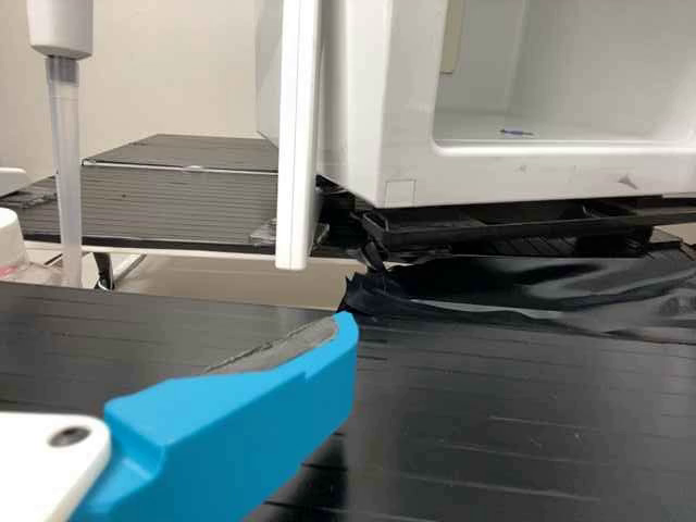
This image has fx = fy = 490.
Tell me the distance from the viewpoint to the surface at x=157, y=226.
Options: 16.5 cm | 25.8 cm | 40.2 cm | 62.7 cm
40.2 cm

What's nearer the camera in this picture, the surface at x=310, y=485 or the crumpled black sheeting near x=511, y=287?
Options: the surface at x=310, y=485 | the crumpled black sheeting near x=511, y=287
the surface at x=310, y=485

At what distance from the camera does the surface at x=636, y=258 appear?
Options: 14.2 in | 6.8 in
14.2 in

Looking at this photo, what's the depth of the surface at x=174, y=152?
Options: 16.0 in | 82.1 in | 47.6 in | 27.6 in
27.6 in

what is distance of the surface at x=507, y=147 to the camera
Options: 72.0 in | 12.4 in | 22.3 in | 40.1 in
12.4 in

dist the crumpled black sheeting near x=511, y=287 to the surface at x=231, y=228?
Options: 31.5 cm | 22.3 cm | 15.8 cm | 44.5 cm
22.3 cm

